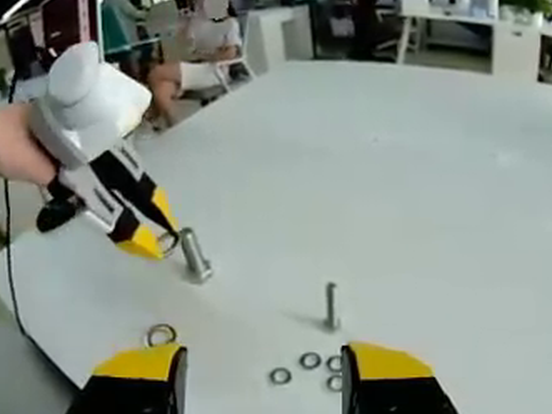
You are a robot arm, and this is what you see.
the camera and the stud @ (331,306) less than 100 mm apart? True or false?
False
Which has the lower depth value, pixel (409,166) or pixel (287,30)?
pixel (409,166)
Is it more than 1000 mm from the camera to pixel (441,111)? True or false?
False
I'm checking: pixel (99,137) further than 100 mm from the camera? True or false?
True
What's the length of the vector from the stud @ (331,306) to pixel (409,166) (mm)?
324
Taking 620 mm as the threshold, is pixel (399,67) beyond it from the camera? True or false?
True
